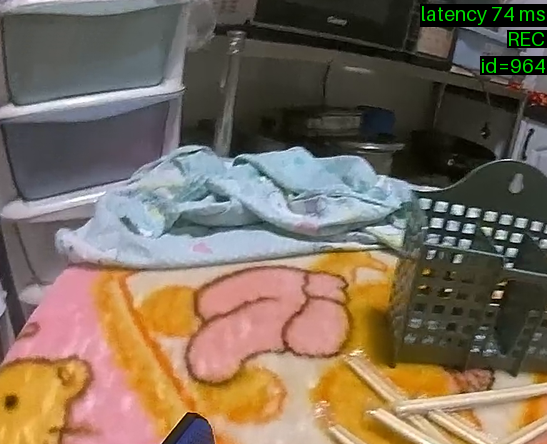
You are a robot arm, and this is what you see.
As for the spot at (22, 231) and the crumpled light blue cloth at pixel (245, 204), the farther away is the spot at (22, 231).
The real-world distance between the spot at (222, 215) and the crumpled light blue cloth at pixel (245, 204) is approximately 2.9cm.
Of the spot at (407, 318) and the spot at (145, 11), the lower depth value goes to the spot at (407, 318).
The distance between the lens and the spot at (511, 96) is 139.5cm.
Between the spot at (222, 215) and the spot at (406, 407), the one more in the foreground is the spot at (406, 407).
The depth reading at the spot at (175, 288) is 39.9cm.
